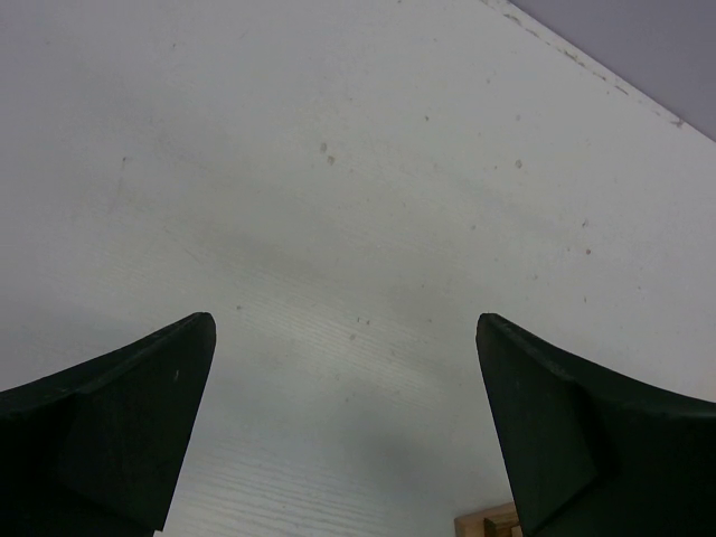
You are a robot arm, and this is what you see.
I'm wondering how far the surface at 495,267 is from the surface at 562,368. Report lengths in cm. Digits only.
29.8
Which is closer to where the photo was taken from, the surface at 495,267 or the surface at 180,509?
surface at 180,509
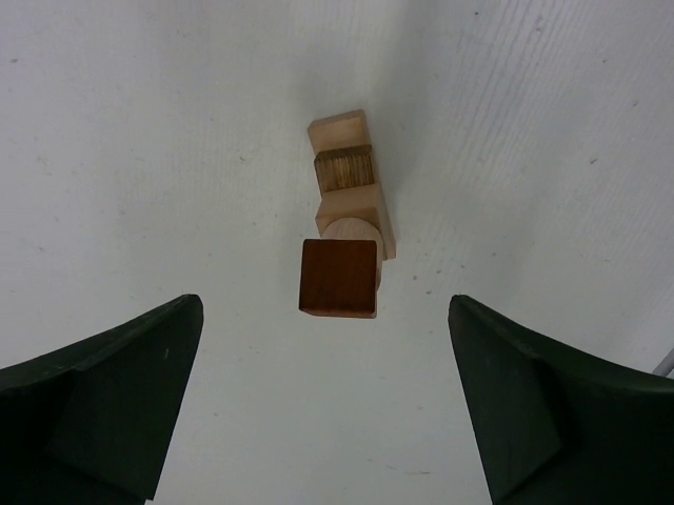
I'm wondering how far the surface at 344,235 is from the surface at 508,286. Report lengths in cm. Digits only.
15.1
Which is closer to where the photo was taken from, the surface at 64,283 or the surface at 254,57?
surface at 254,57
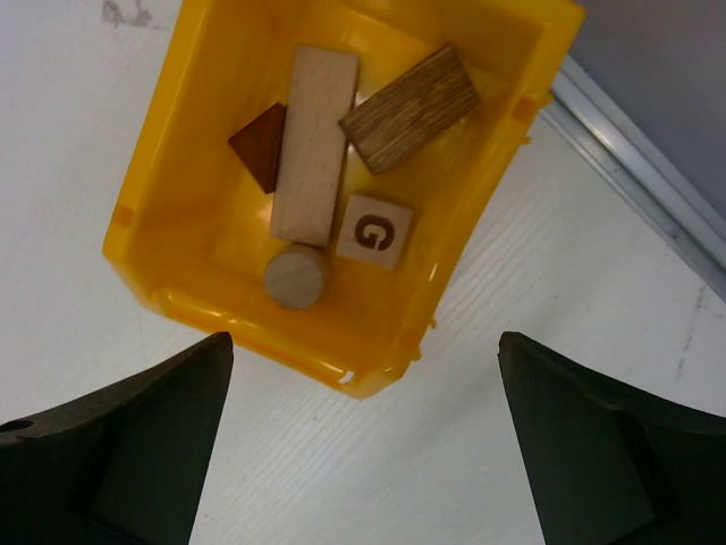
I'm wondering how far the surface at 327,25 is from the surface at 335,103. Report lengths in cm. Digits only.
4.1
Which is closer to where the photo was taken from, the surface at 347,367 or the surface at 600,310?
surface at 347,367
